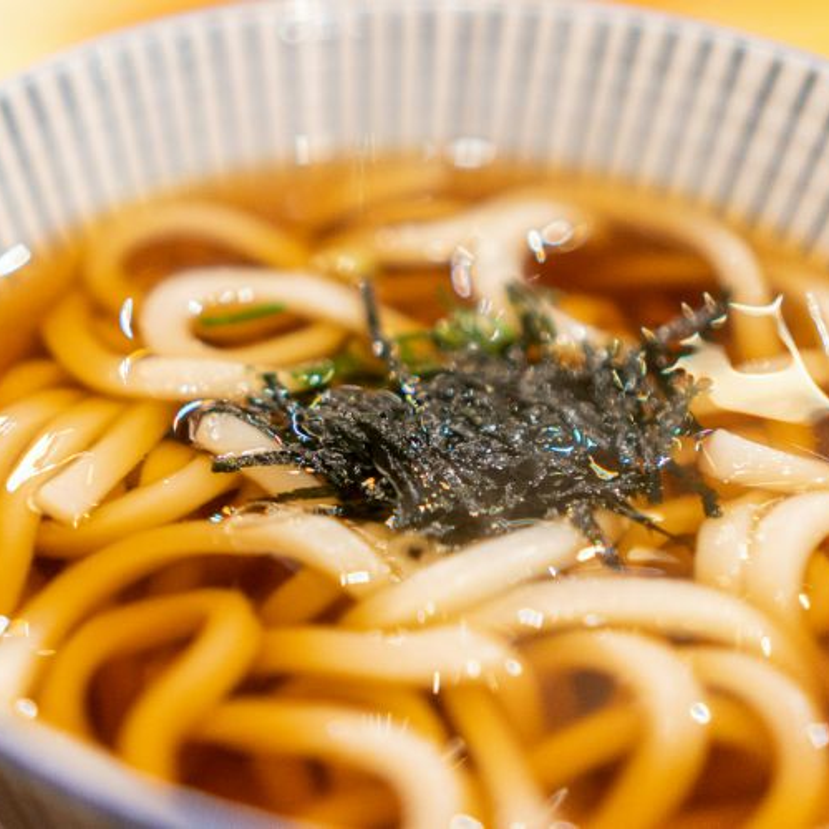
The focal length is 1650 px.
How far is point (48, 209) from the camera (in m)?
0.242
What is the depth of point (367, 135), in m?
0.264
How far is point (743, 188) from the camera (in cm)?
24.5
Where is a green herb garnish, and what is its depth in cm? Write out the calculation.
Pixel: (489, 428)
Edges: (216, 463), (688, 408)
Size in pixels = √((688 − 216)² + (463 − 408)²) = 475 px
Physical size ≈ 5.8 cm
Distance from the camera = focal length × physical size / size in pixels = 1650 × 5.8 / 475 = 20.1 cm
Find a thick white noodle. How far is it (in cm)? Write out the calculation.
Pixel: (642, 615)
Edges: (473, 612), (801, 642)
Size in pixels = √((801 − 473)² + (642 − 612)²) = 329 px
Physical size ≈ 3.8 cm
Distance from the camera = focal length × physical size / size in pixels = 1650 × 3.8 / 329 = 19.1 cm
